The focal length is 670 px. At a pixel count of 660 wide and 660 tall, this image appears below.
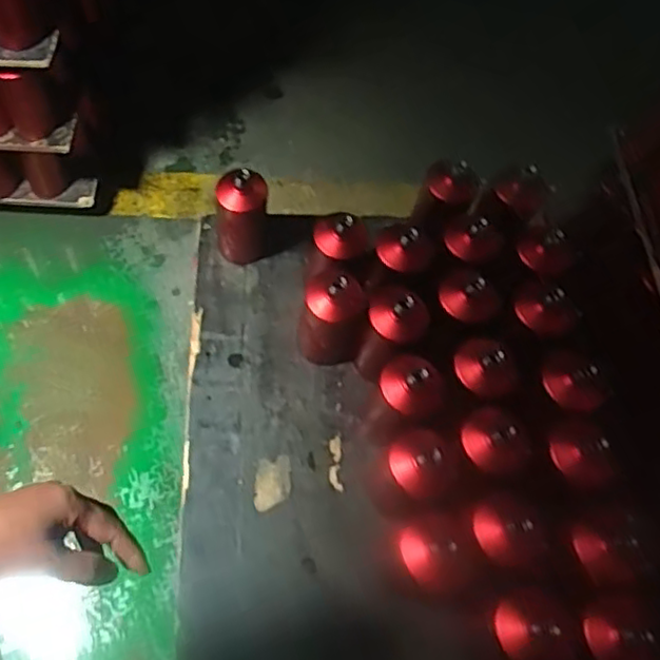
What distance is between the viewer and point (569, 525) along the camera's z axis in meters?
0.87

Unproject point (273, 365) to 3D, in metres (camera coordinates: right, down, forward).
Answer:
(-0.097, 0.051, 1.105)

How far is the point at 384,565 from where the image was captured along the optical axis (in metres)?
0.95

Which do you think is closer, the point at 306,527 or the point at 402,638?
the point at 402,638

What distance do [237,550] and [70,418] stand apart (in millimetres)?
554

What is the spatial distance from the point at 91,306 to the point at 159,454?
376 mm

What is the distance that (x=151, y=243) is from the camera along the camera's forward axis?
1513 millimetres

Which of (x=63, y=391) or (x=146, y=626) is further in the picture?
(x=63, y=391)

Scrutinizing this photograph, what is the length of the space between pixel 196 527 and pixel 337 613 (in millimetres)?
222

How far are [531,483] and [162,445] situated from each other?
2.413 feet

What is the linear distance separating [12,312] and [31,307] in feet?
0.15

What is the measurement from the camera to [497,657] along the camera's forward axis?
2.874 feet

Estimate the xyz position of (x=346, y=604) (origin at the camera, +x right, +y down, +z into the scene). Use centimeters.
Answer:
(1.2, 34.0, 93.4)

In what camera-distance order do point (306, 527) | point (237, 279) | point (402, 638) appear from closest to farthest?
point (402, 638)
point (306, 527)
point (237, 279)

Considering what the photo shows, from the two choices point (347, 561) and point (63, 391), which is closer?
point (347, 561)

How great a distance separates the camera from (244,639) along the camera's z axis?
0.93 m

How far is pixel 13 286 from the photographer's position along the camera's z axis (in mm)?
1469

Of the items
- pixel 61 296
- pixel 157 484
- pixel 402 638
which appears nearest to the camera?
pixel 402 638

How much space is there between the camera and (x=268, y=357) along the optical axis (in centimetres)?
111.1

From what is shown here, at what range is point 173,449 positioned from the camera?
4.456 ft

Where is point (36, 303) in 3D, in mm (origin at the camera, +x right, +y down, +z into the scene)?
(-669, -62, 1452)

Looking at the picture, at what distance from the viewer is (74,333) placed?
56.56 inches

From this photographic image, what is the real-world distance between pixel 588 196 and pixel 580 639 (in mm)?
621
